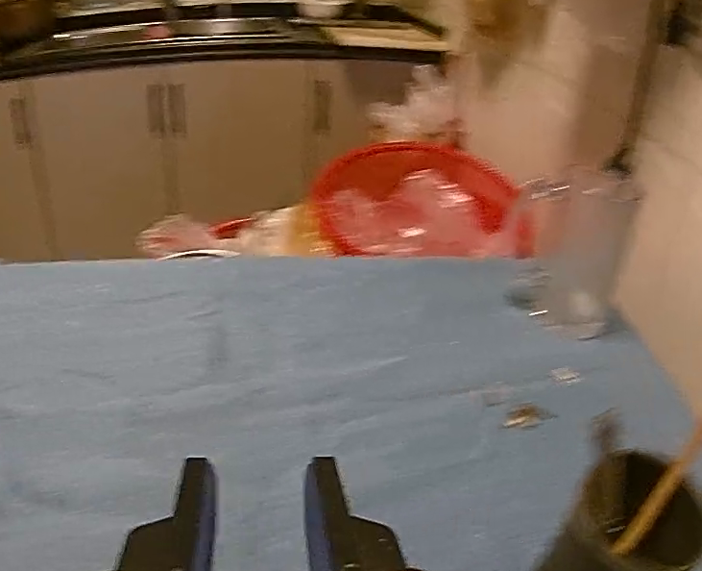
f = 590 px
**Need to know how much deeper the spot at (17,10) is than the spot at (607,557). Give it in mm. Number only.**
1208

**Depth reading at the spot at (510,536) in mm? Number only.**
352

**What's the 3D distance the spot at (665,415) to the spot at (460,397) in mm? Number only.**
199

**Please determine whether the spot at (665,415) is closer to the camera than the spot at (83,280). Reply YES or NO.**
YES

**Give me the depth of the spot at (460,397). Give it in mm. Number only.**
462

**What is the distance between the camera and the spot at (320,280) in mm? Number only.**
585

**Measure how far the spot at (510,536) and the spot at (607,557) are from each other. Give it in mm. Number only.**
126

